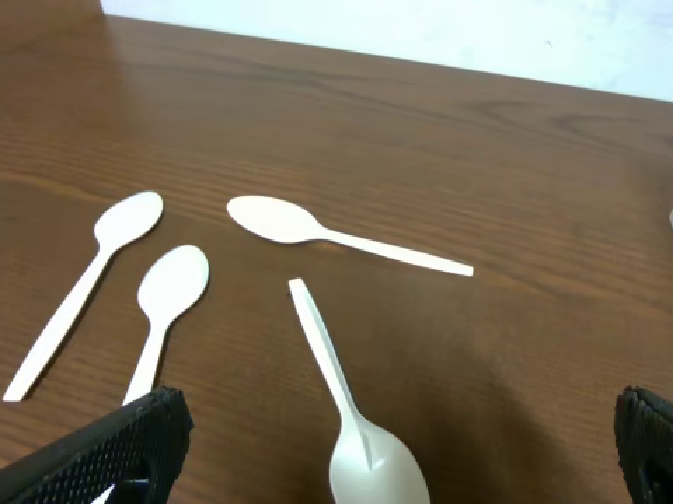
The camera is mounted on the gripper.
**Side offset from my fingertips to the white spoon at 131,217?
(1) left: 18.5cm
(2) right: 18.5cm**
(1) left: 18.5cm

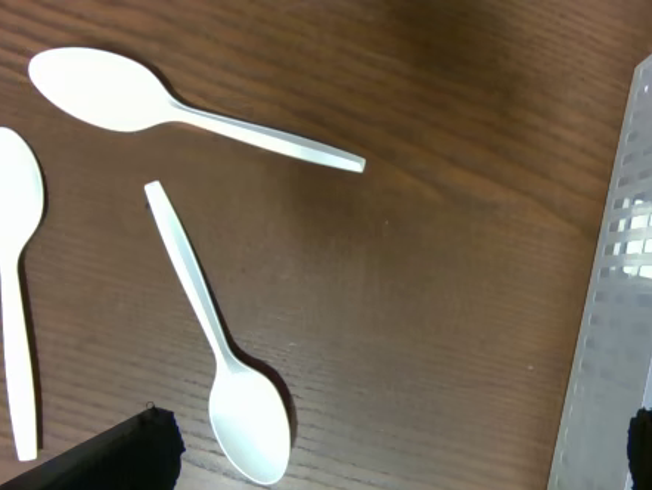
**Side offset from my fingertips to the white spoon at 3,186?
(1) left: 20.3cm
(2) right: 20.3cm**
(1) left: 20.3cm

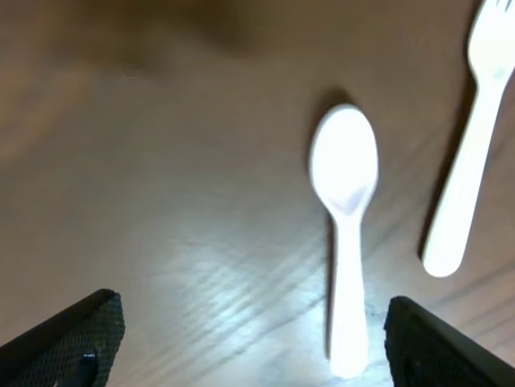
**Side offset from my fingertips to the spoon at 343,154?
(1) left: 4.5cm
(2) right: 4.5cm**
(2) right: 4.5cm

